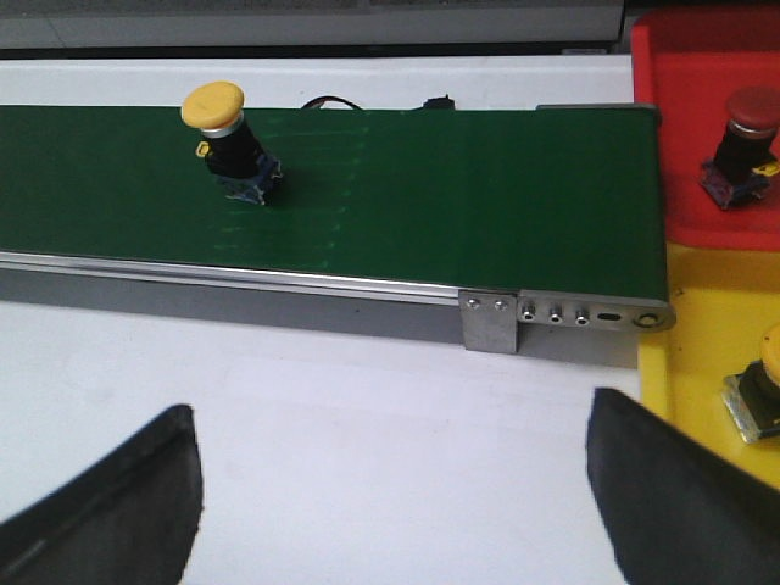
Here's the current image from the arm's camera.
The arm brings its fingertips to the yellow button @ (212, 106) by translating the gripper 104 mm to the left, 42 mm up and 260 mm forward.
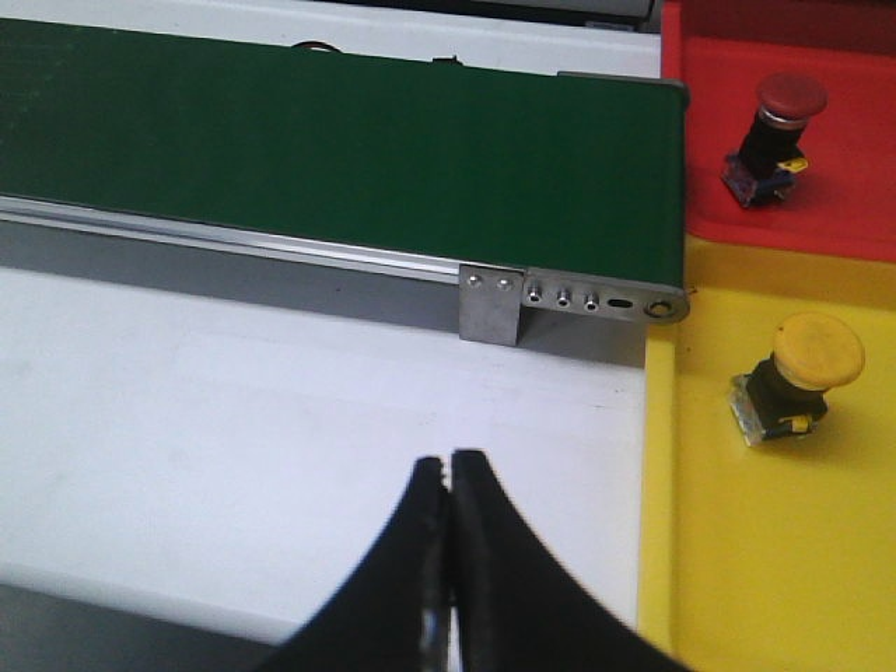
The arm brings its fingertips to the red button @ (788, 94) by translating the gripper 190 mm to the right, 52 mm up and 317 mm forward.
